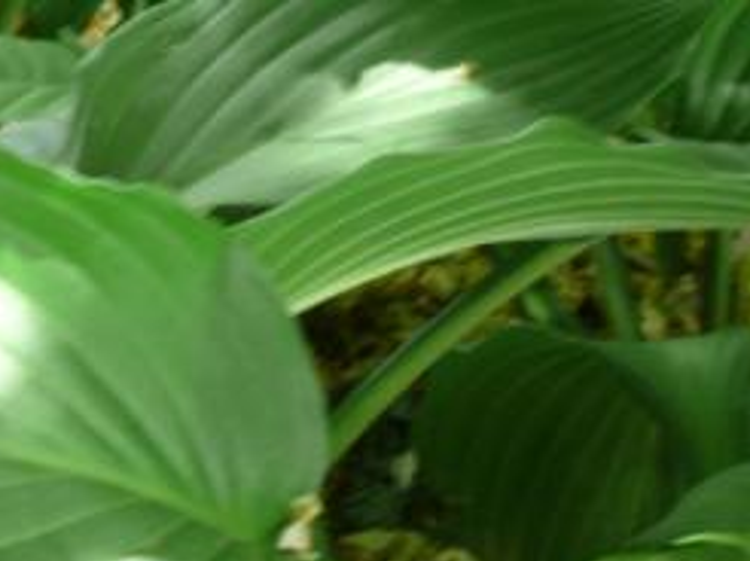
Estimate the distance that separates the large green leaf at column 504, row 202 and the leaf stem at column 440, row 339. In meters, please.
That's roughly 0.158 m.
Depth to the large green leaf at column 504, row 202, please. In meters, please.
That's 1.222 m.
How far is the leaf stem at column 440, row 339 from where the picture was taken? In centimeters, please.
Its depth is about 137.5 cm.
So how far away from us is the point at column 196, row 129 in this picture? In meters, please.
Approximately 1.329 m.
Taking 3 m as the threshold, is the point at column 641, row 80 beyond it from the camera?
no
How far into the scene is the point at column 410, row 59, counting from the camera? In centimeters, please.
132.9 cm or so.
